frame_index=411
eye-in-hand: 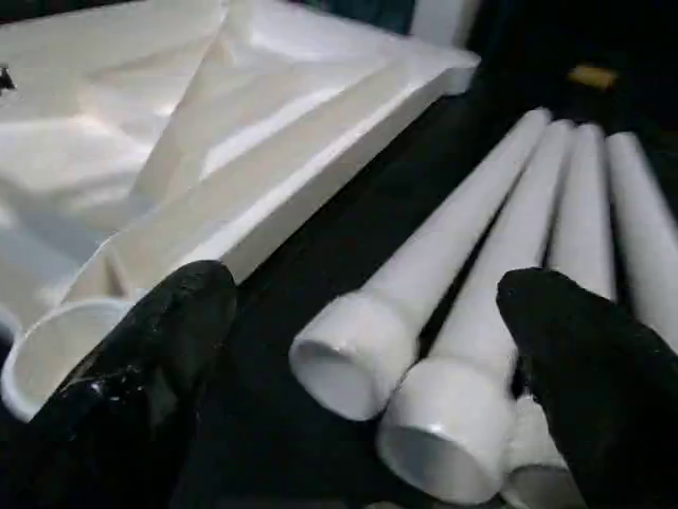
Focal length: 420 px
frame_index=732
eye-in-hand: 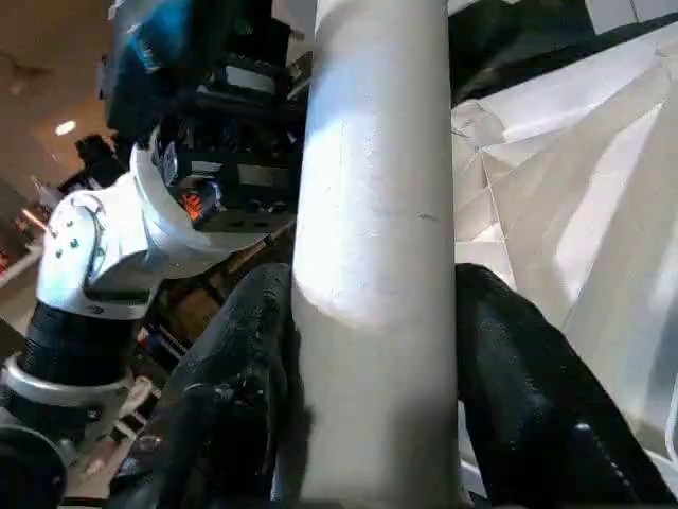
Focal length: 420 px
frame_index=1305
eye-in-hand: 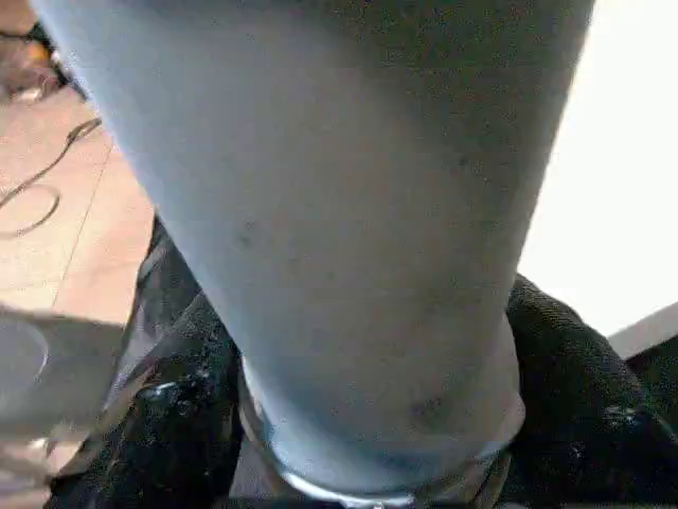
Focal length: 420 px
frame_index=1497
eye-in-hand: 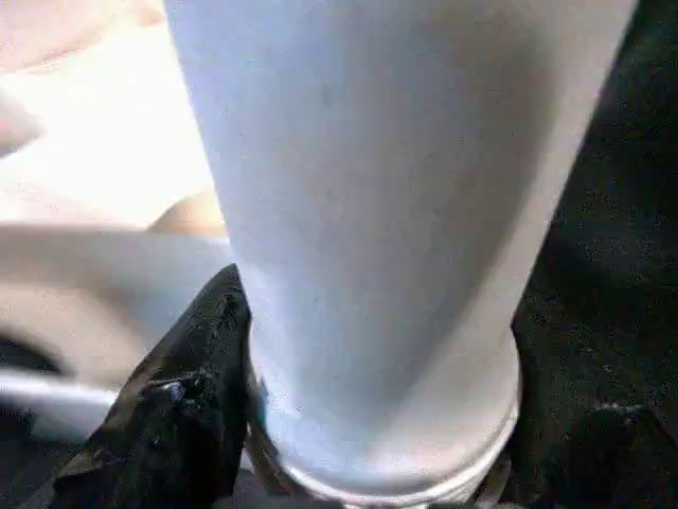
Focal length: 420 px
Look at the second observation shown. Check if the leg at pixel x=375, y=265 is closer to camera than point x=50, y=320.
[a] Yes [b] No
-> [a] Yes
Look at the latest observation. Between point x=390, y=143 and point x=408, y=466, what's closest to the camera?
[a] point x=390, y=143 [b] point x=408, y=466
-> [a] point x=390, y=143
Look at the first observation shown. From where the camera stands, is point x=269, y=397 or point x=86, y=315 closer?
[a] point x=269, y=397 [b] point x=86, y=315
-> [b] point x=86, y=315
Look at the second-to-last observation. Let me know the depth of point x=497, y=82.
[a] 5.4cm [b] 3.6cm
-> [b] 3.6cm
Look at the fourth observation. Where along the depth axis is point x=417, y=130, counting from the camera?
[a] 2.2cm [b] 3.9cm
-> [b] 3.9cm
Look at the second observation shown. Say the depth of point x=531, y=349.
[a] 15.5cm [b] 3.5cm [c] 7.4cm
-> [c] 7.4cm
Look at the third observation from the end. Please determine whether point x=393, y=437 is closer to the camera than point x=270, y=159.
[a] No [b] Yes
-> [b] Yes
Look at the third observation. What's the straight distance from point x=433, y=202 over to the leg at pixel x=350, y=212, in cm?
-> 0.9cm
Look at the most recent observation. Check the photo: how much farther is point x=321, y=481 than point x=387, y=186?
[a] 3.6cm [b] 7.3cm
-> [a] 3.6cm
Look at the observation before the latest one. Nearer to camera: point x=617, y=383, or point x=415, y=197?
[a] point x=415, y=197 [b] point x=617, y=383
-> [a] point x=415, y=197
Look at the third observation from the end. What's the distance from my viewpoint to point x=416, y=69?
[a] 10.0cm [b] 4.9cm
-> [a] 10.0cm
